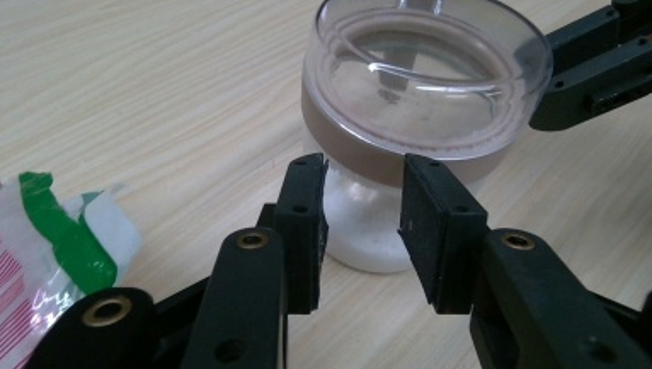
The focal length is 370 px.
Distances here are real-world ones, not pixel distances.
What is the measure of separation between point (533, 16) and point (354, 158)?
1.046ft

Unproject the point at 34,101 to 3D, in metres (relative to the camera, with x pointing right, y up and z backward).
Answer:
(-0.183, 0.053, -0.236)

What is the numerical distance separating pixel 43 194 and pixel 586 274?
245 millimetres

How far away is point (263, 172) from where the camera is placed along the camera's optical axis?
0.700ft

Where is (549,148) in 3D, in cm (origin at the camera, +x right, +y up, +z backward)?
(14.8, 2.4, -23.9)

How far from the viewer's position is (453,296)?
83 mm

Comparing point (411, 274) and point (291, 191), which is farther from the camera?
point (411, 274)

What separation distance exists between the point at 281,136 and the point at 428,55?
0.372 ft

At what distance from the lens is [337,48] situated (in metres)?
0.119

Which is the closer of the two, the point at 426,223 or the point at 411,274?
the point at 426,223

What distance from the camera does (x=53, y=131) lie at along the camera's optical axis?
22.3 centimetres

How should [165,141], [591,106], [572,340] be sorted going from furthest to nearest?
[165,141] → [591,106] → [572,340]

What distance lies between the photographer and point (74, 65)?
257 mm

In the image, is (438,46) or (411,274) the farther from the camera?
(411,274)

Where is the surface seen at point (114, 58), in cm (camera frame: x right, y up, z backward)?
(-14.9, 8.9, -26.4)

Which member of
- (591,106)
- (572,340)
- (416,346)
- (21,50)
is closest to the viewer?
(572,340)

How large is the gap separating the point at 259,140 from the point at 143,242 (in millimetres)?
86

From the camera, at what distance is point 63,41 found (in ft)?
0.892

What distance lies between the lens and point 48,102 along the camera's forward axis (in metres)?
0.236

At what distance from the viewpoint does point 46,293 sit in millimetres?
101

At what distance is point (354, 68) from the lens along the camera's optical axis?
11.5 centimetres

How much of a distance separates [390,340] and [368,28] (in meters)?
0.135

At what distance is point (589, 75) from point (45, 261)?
18.6 cm
